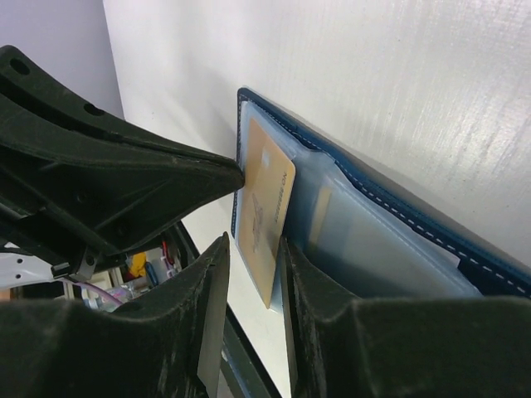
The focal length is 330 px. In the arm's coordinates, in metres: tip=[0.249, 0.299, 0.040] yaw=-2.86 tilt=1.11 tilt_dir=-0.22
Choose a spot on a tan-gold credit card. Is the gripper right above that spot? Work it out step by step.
Tan-gold credit card: at (270, 170)
Where the gripper would land: (271, 238)
Error right in the image ≈ -0.004 m
Error up in the image ≈ 0.031 m
Image right, in the arm's axes = (cos(yaw), sin(yaw)) = (cos(-2.86), sin(-2.86)) = (-0.961, -0.278)
Image up, in the arm's axes = (-sin(yaw), cos(yaw)) = (0.278, -0.961)
Move = error right × image right + error up × image up = -0.004 × (-0.961, -0.278) + 0.031 × (0.278, -0.961) = (0.012, -0.029) m
Goal = tip + move = (0.249, 0.299) + (0.012, -0.029) = (0.261, 0.270) m
Distance to move = √(0.012² + (-0.029)²) = 0.031 m
Lined up (within 0.02 m)? 0.031 ≥ 0.02, so no
